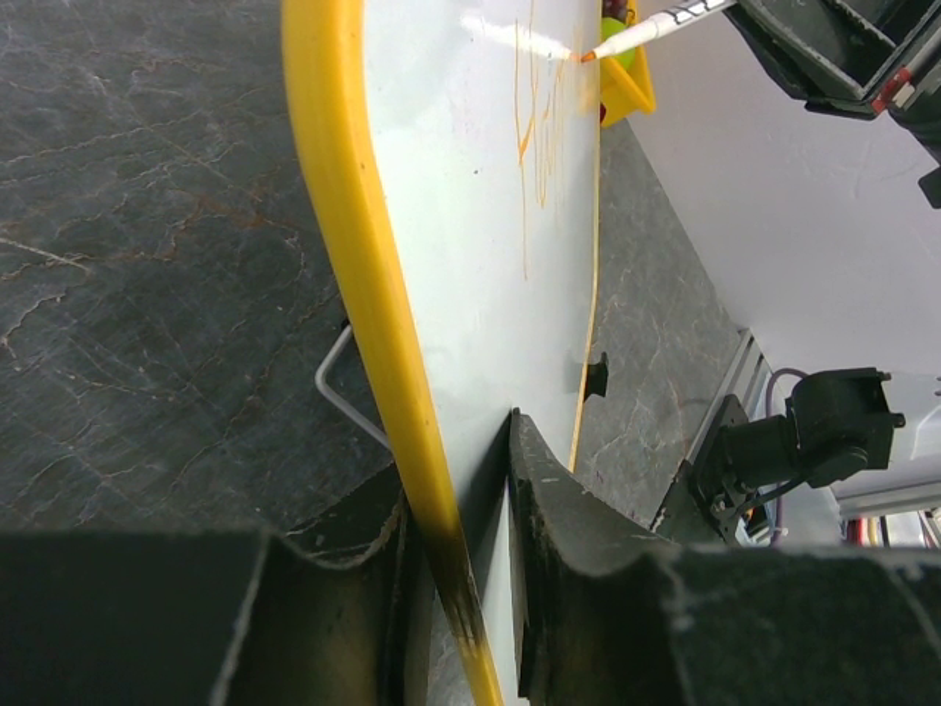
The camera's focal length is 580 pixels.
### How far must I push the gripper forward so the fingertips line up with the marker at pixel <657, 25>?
191 mm.

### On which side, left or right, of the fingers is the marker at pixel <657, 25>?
Right.

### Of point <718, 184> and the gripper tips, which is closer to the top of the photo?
Point <718, 184>.

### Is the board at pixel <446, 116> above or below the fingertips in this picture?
Above.

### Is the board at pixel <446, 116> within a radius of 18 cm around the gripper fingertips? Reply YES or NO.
YES.

